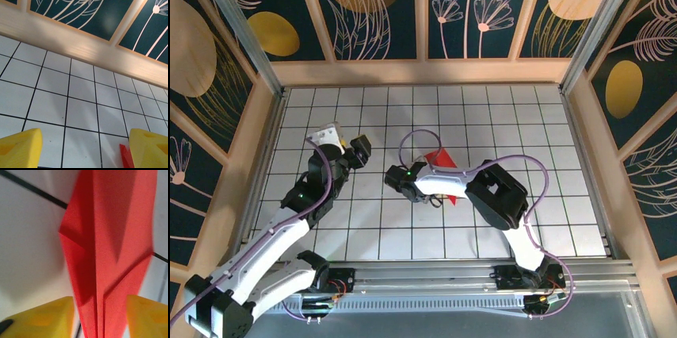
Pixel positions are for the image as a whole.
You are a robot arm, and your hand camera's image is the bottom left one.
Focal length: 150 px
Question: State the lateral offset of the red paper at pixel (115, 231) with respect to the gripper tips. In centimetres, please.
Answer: Right 1.3 cm.

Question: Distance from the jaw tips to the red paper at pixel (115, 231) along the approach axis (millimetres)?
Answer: 42 mm.

